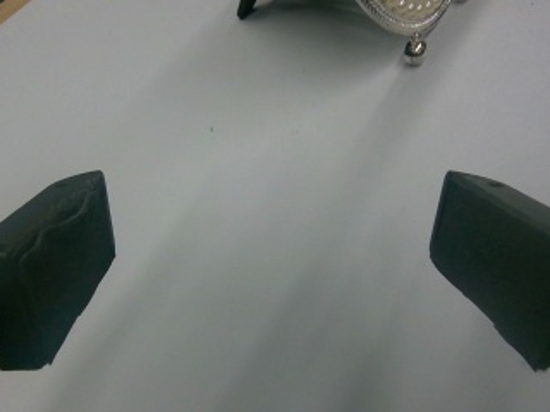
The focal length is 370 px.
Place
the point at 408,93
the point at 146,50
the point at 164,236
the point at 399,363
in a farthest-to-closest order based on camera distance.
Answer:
1. the point at 146,50
2. the point at 408,93
3. the point at 164,236
4. the point at 399,363

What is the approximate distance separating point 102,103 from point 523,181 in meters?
0.221

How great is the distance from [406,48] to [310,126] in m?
0.065

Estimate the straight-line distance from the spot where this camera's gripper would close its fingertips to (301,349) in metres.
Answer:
0.049

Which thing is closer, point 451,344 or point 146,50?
point 451,344

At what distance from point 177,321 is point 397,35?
0.188 meters

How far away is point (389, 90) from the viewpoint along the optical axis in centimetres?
19.0

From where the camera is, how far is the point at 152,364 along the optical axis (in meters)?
0.136

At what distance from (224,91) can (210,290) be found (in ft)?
0.379

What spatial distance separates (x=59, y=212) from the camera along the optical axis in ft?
0.235

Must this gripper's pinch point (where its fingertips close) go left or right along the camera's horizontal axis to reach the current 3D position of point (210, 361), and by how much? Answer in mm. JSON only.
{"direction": "left", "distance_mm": 25}

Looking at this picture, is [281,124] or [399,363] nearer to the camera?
[399,363]

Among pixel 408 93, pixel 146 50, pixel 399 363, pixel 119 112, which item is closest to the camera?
pixel 399 363

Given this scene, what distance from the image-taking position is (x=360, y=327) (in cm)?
13.3

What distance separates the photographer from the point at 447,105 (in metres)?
0.179

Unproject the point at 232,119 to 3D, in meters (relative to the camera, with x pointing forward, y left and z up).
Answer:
(0.195, 0.023, 0.046)

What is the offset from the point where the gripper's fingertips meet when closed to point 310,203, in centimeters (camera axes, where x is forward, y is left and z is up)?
(4.9, -1.3, 0.8)

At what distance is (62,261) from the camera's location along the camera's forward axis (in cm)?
7.1

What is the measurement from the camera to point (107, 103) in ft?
0.720

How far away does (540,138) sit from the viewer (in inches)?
6.37

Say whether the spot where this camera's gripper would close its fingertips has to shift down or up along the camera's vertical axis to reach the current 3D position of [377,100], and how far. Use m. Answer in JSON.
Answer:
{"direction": "up", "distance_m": 0.058}

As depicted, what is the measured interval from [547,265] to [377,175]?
95 mm

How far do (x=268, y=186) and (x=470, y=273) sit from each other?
97mm

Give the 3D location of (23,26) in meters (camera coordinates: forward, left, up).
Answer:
(0.301, 0.216, 0.155)

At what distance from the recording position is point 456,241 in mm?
92

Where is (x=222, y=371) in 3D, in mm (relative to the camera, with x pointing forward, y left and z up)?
(132, 19, -59)
